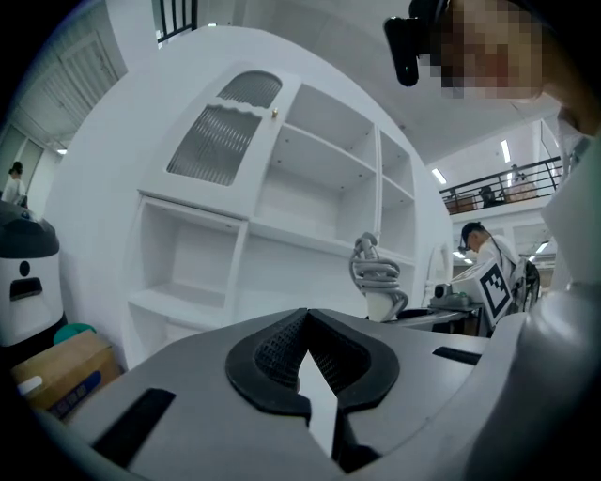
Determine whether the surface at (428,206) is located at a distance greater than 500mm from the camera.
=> Yes.
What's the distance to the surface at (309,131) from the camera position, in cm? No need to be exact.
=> 66cm.
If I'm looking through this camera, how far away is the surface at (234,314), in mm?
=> 492mm.
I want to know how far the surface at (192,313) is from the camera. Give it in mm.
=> 264mm.
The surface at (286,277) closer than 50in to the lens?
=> Yes.
